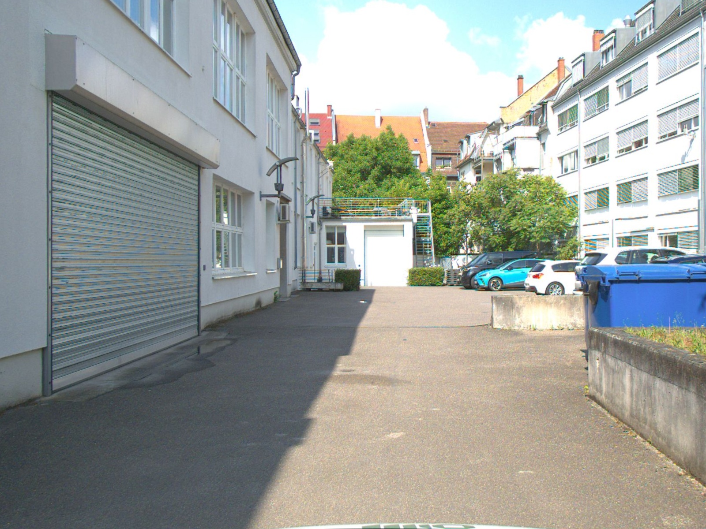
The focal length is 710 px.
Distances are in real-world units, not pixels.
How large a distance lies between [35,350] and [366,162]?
2620 inches

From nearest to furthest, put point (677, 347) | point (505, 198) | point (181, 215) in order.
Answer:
point (677, 347), point (181, 215), point (505, 198)

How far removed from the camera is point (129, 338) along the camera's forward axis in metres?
10.6

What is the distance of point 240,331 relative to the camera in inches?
585

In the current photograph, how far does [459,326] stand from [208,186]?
5.94 m

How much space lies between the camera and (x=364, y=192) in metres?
70.3

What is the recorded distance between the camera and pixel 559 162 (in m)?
54.5

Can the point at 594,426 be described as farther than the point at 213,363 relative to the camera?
No

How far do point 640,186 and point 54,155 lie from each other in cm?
3802

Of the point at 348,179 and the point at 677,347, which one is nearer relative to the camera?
the point at 677,347

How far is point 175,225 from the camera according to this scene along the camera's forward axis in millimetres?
12791

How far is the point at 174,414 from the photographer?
7038 millimetres

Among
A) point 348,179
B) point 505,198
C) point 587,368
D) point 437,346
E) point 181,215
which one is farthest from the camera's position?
point 348,179

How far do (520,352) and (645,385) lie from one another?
18.2 feet

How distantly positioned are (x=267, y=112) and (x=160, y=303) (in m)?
11.4

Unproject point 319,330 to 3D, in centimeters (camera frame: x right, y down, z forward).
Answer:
(-69, 129, 1460)

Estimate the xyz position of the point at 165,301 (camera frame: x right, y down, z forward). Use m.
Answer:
(-3.18, 0.59, 12.23)

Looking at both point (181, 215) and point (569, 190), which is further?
point (569, 190)

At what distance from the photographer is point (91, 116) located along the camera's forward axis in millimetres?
9063

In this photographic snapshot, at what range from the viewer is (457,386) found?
827 centimetres

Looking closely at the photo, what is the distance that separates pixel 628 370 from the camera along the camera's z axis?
20.0 ft

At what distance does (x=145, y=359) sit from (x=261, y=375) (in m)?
2.49

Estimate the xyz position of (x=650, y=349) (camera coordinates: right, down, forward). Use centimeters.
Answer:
(240, 65, 568)
